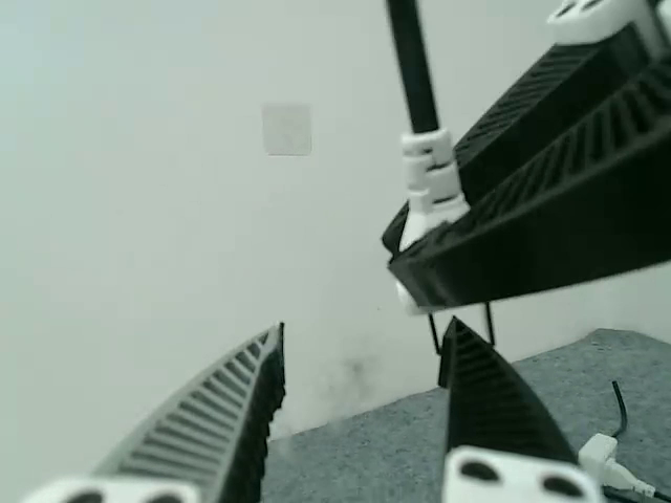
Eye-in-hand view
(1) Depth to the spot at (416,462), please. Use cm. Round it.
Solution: 48 cm
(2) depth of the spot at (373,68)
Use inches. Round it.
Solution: 23 in
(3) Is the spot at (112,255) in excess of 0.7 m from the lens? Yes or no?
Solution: no
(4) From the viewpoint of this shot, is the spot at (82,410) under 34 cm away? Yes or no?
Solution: no
